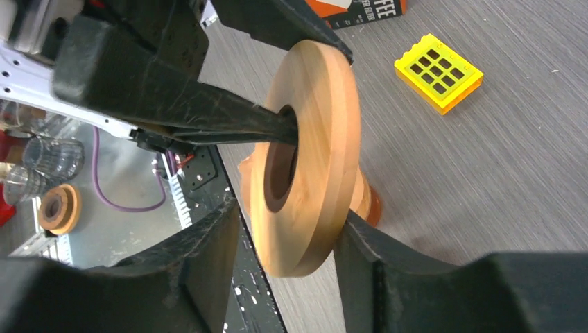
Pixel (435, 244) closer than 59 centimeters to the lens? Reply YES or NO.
YES.
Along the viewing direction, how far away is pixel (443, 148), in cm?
41.7 centimeters.
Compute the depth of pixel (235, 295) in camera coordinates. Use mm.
507 millimeters.
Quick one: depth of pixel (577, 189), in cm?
34.8 centimeters.
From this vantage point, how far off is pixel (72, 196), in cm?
70.2 centimeters.
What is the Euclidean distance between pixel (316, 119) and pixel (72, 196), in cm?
78.9 centimeters.
